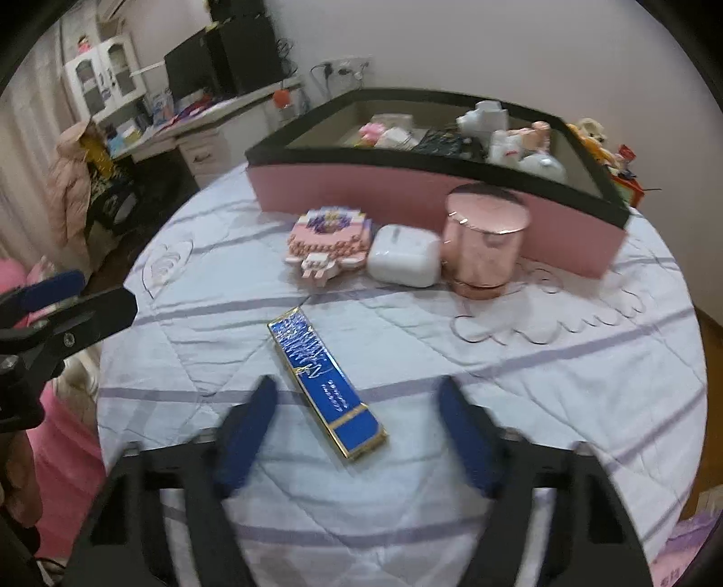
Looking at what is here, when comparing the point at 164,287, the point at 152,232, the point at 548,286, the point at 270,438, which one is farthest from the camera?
the point at 152,232

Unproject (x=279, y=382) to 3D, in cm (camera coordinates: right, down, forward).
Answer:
(-3.8, 3.6, 13.2)

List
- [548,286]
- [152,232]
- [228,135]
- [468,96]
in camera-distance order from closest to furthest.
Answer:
[548,286]
[468,96]
[228,135]
[152,232]

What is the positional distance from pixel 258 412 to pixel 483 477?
0.080 meters

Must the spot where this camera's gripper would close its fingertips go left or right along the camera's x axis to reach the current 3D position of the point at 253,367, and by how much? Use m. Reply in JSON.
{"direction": "left", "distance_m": 0.055}

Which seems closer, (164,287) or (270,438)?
(270,438)

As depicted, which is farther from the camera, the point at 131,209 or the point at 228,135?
the point at 131,209

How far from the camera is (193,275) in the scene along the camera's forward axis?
189 mm

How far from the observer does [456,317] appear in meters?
0.142

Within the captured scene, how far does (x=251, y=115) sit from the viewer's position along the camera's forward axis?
830 millimetres

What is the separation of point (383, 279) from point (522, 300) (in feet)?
0.275

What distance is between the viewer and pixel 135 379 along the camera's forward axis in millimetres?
139

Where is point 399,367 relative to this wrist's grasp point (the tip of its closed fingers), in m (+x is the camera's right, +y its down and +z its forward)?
(0.019, -0.009, 0.001)

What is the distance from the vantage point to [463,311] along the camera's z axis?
0.144 metres

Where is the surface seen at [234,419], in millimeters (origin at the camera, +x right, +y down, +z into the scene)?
(-41, 37, 83)

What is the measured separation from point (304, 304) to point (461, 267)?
90mm

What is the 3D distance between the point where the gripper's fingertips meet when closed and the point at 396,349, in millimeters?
26

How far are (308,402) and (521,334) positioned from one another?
4.52 inches

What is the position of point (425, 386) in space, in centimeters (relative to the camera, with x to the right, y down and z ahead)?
(3.2, 3.5, 12.3)

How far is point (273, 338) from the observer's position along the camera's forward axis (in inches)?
5.85

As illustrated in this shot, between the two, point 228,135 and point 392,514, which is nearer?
point 392,514

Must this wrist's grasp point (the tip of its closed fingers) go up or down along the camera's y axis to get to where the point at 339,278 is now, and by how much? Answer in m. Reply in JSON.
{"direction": "up", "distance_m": 0.055}

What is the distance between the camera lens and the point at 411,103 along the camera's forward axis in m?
0.287

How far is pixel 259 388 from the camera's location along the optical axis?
0.106 metres

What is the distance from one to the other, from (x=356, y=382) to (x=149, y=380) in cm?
13.3

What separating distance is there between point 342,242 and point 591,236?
0.158m

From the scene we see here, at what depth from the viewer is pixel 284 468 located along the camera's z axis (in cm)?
10.6
